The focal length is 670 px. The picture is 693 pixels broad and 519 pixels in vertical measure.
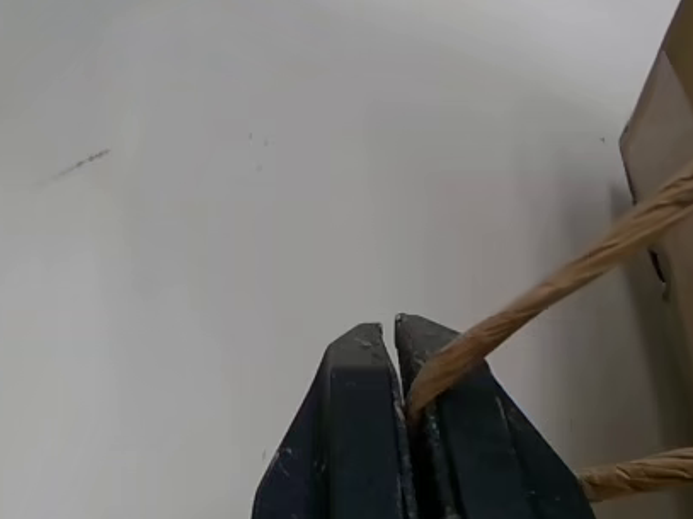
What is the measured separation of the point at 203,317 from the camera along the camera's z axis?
0.14m

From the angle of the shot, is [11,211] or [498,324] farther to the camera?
[11,211]

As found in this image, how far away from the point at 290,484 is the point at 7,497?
0.07 meters

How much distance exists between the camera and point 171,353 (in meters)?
0.14

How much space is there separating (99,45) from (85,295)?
8.5 centimetres

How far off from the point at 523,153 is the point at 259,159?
8.5 cm

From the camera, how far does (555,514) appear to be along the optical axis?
6.3 cm

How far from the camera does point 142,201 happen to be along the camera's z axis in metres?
0.16

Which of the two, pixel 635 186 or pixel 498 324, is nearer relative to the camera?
pixel 498 324

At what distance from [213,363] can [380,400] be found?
75 millimetres

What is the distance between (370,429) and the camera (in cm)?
6.8

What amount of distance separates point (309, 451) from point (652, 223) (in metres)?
0.04

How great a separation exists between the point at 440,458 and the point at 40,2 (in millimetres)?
186

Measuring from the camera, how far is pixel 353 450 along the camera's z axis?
6.5 cm

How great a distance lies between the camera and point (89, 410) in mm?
125

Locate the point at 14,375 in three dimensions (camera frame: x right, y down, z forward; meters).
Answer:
(-0.064, 0.022, 0.125)

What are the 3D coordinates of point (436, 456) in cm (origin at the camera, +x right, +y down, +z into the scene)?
(0.9, 2.0, 6.6)

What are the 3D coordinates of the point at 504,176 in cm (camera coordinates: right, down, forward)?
(4.7, -2.5, 20.3)

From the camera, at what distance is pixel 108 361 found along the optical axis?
0.13 m

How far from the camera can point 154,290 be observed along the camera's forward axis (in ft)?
0.48
